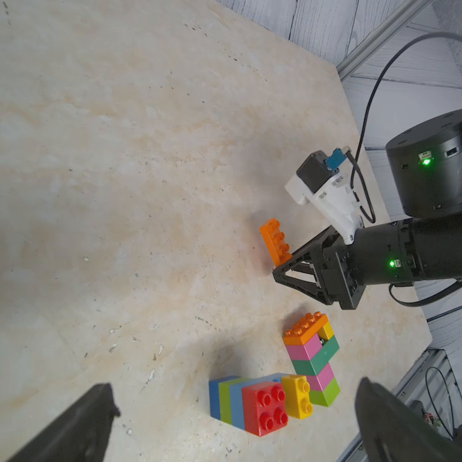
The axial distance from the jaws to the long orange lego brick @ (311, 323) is 19.7 centimetres.
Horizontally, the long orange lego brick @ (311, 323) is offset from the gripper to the right.
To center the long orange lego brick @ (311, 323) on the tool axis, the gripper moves 10.8 centimetres to the right and 15.1 centimetres down.
